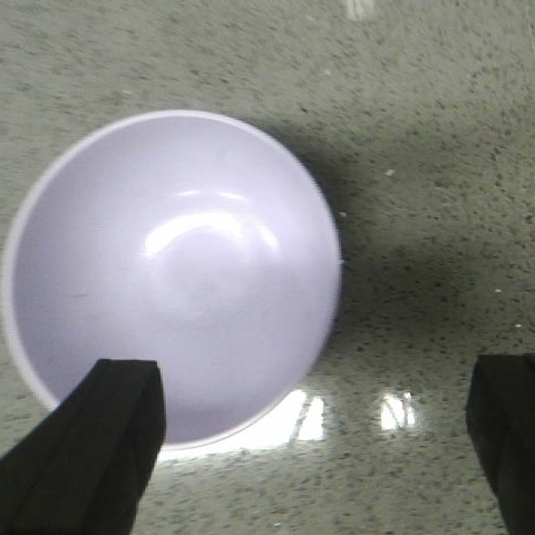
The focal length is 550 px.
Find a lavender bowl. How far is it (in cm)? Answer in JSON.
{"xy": [174, 273], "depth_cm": 26.0}
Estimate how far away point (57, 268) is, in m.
0.238
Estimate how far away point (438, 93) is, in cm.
27.9
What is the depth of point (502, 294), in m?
0.266
